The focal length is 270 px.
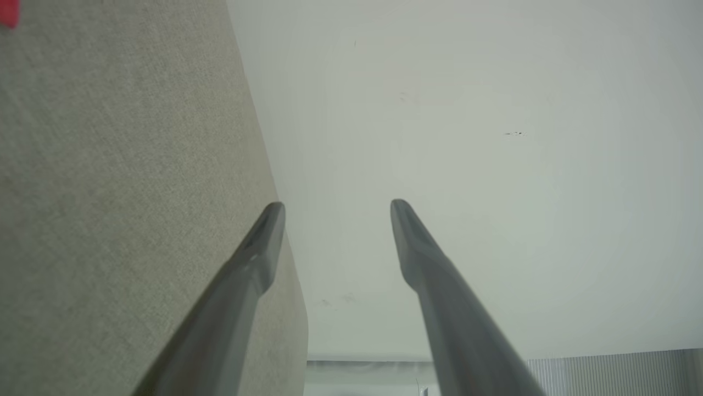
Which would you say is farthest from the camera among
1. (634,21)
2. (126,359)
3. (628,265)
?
(628,265)

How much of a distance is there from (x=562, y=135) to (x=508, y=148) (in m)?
0.120

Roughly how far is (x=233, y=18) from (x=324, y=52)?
16.9 centimetres

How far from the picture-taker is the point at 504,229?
2.491 feet

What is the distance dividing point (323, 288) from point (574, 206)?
2.549 ft

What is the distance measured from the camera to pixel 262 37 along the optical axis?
1.618 ft

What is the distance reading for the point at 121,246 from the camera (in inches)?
6.02

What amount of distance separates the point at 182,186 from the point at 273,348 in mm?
277

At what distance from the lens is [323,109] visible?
1.862 ft

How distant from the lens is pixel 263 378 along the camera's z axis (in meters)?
0.332

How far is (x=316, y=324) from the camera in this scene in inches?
40.57

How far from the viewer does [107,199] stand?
5.75 inches

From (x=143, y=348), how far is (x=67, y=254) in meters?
0.081

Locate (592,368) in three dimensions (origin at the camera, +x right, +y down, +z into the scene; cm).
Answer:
(92.7, 68.4, 97.4)

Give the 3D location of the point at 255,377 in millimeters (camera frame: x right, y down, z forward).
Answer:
(-110, 218, 309)

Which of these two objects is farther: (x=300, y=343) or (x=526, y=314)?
(x=526, y=314)

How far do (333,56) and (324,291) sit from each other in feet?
2.379

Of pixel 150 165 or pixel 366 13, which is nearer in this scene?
pixel 150 165

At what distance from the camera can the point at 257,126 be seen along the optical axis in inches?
14.01

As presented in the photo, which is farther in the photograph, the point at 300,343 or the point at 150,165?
the point at 300,343

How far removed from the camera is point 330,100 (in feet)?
1.828

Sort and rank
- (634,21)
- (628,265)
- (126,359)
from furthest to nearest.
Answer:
(628,265), (634,21), (126,359)

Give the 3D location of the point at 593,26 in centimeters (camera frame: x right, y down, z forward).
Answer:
(45.1, -30.1, 47.4)
